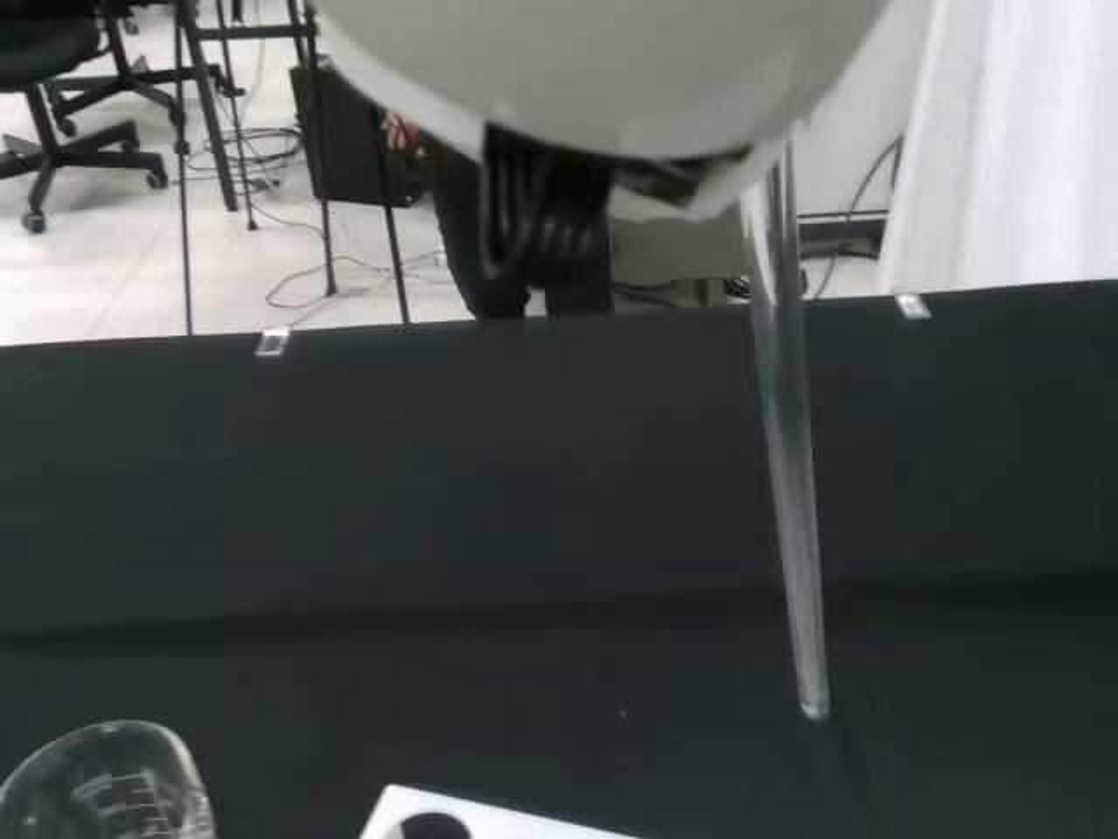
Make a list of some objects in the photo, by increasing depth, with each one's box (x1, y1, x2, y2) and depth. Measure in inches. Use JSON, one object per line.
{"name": "glass beaker", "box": [0, 722, 217, 839], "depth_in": 15.8}
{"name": "white curtain", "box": [880, 0, 1118, 294], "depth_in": 59.7}
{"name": "black office chair", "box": [0, 0, 168, 234], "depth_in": 104.2}
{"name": "black speaker box", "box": [290, 58, 426, 208], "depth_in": 113.4}

